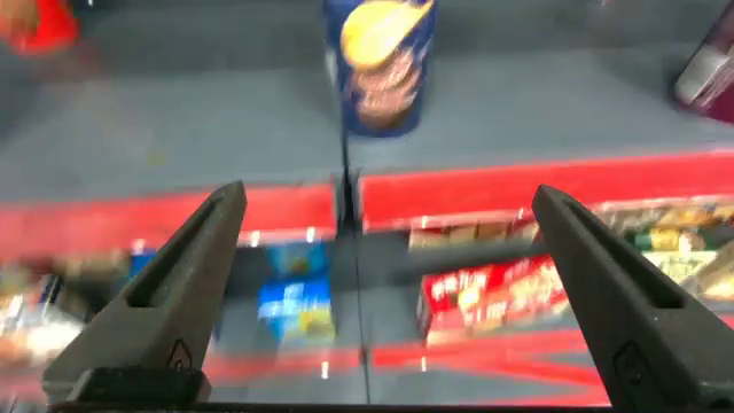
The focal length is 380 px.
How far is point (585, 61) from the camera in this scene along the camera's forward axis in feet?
1.110

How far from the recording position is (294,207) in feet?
0.878

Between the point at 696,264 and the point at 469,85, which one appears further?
the point at 696,264

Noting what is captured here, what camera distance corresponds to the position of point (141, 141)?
291 millimetres

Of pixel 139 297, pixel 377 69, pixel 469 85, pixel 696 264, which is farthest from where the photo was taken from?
pixel 696 264

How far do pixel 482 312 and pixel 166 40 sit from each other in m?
0.499

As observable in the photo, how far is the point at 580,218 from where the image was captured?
10.5cm

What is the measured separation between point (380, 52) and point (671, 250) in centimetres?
49.8

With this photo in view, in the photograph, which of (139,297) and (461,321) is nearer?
(139,297)

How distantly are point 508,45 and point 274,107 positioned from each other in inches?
8.94

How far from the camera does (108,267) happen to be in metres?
0.632

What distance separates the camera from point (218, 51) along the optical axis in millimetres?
366

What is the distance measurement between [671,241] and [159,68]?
64.2cm

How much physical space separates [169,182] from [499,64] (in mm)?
292

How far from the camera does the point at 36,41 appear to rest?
1.221 ft

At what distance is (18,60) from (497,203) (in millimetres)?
466

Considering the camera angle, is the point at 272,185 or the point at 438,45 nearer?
the point at 272,185

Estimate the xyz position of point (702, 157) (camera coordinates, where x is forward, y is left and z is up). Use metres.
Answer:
(0.273, -0.245, 0.034)

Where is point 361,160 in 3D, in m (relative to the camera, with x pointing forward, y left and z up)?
(0.276, 0.003, 0.033)

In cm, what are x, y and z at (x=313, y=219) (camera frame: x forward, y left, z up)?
(27.5, 3.8, -1.1)

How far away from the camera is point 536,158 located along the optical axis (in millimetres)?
275

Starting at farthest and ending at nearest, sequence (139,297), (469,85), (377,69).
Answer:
1. (469,85)
2. (377,69)
3. (139,297)

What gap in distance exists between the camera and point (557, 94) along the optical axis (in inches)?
12.33
